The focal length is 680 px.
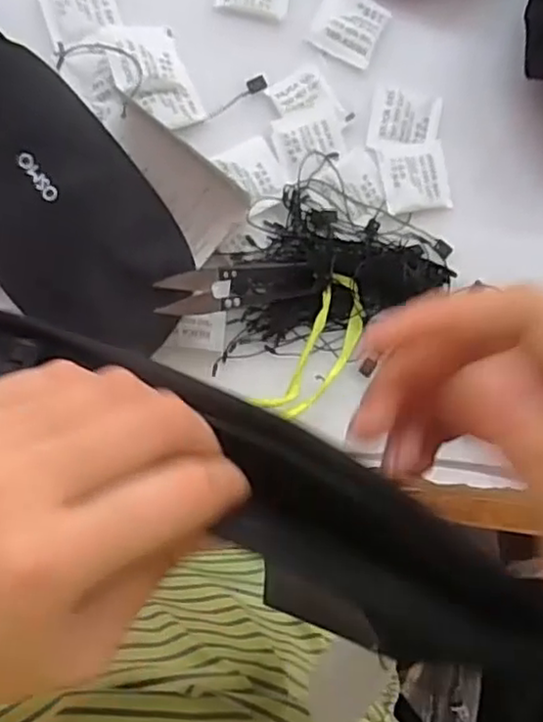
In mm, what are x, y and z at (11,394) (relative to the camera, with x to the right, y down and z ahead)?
(-68, 9, 175)

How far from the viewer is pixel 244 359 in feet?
1.240

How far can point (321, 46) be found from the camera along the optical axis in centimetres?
40.2

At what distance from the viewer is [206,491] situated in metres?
0.171

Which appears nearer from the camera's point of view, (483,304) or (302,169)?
(483,304)

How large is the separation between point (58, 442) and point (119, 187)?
191 millimetres

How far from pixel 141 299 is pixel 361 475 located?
0.546 feet

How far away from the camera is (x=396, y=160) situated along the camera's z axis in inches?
15.78

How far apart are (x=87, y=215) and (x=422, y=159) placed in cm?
19.8

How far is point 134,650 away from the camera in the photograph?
0.298 metres

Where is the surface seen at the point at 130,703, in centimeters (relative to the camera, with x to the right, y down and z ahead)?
(-5.6, 13.7, 26.3)

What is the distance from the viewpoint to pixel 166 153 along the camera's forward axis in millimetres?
373

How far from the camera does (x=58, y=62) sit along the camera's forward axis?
14.54 inches

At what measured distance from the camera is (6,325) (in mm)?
212

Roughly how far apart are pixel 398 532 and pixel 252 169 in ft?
0.819

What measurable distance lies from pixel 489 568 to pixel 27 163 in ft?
0.883

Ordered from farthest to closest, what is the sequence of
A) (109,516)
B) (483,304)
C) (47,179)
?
1. (47,179)
2. (483,304)
3. (109,516)

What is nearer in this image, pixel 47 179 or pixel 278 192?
pixel 47 179

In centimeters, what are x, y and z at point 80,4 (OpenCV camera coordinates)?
(-10.4, -19.3, 37.4)

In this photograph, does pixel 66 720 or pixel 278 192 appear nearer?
pixel 66 720

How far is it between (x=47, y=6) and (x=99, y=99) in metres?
0.057

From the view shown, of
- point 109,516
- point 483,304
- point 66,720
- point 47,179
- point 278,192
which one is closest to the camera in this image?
point 109,516

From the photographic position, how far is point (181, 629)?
31.8 cm
